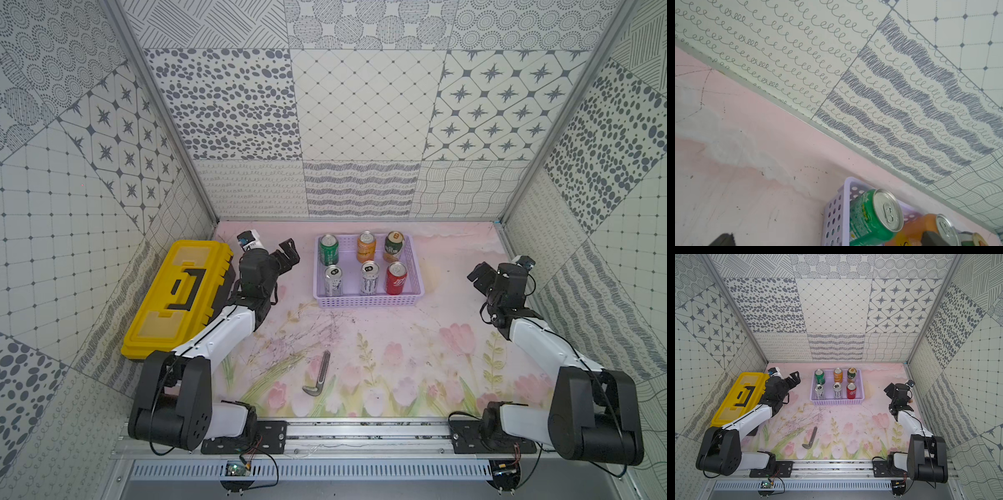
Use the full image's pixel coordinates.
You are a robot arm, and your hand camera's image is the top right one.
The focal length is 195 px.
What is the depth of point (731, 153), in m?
0.309
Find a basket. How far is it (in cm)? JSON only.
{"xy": [833, 228], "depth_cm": 28.9}
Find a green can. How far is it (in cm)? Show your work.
Pixel: (872, 223)
Edges: (849, 220), (904, 221)
Apparent size = sqrt((904 - 849)^2 + (221 - 220)^2) = 55 px
Physical size ≈ 7.4 cm
Depth = focal length * physical size / apparent size = 195 * 7.4 / 55 = 26.2 cm
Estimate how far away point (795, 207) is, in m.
0.318
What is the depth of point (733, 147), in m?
0.317
